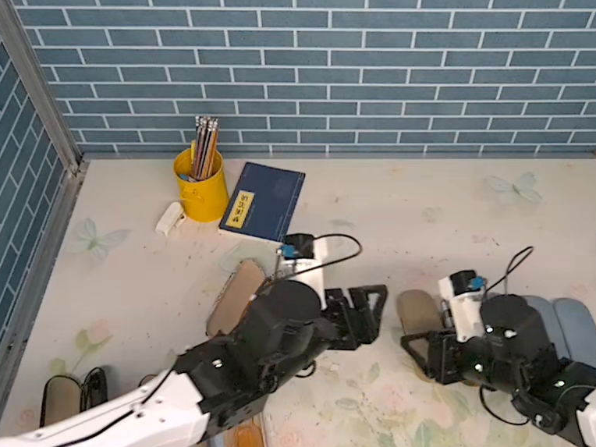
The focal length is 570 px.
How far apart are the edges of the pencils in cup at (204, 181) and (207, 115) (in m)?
0.125
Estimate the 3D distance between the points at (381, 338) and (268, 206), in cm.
34.5
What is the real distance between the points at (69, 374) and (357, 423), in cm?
46.7
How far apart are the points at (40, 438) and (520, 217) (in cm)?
94.1
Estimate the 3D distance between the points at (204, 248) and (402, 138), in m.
0.482
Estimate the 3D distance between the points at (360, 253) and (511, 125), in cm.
73.8
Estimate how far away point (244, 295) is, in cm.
100.1
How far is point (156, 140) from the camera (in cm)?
122.9
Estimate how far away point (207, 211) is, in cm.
110.8
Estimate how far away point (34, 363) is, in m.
0.936
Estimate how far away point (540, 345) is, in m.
0.657
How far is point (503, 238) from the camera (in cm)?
111.2
